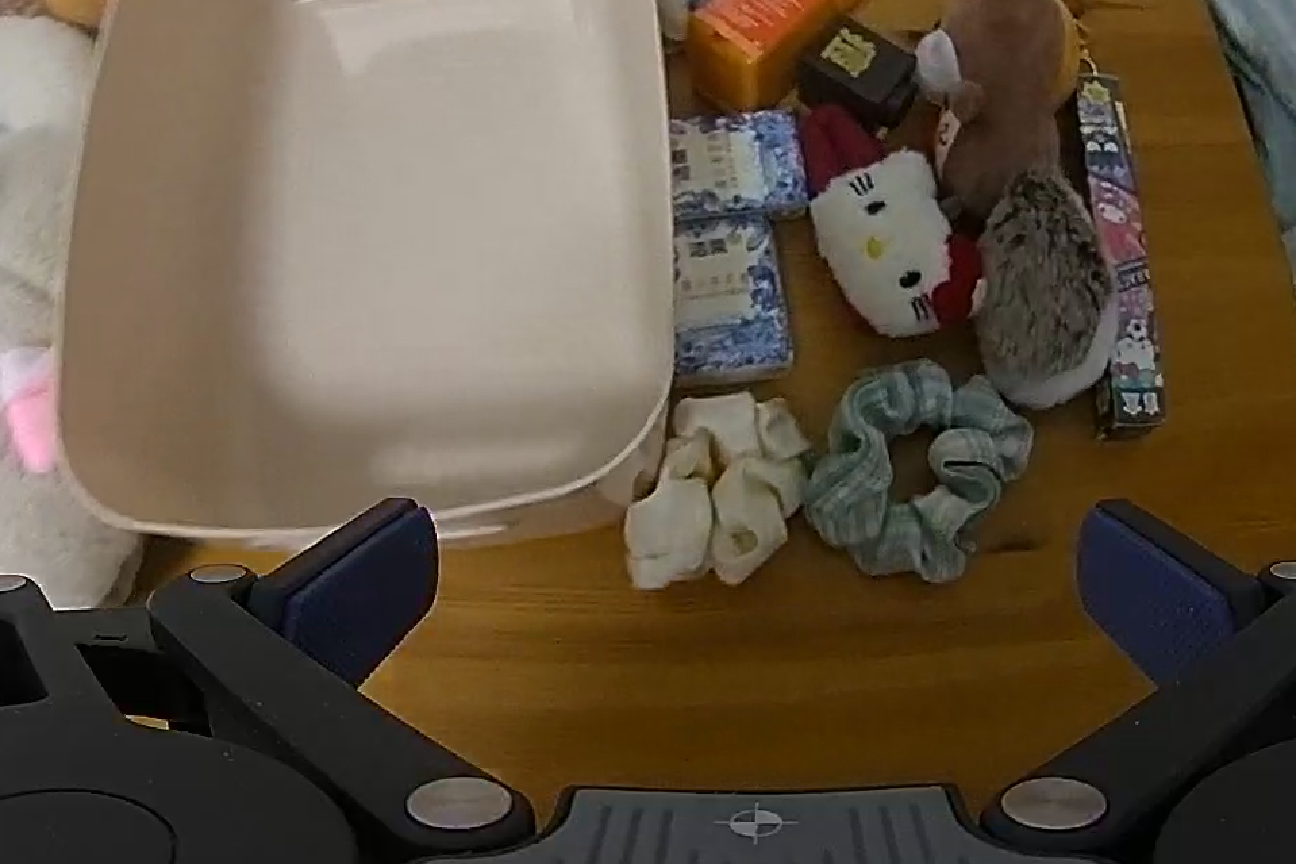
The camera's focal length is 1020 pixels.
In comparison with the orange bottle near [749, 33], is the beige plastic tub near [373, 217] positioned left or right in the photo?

Left

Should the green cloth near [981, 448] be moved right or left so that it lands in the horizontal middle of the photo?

Left

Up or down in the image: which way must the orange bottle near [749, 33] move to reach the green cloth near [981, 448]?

Down

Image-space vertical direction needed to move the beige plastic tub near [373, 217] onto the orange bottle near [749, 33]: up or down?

Up

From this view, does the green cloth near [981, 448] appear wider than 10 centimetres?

No

